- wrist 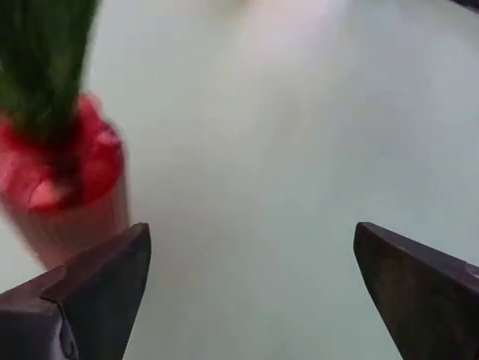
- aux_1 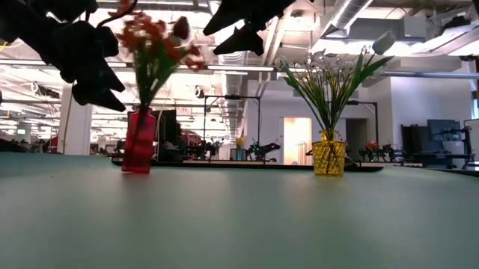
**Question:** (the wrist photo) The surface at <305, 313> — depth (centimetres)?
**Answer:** 23.1 cm.

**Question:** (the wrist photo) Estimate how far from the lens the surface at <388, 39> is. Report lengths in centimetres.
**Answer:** 47.0 cm.

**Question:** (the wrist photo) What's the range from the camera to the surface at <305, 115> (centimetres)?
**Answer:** 34.0 cm.

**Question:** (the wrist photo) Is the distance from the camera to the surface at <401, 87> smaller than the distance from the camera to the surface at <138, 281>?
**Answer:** No.

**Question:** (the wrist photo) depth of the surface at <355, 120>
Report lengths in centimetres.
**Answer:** 36.0 cm.

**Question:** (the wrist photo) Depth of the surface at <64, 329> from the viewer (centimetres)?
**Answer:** 5.8 cm.

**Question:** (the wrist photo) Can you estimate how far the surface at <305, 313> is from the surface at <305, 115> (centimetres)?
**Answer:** 19.6 cm.

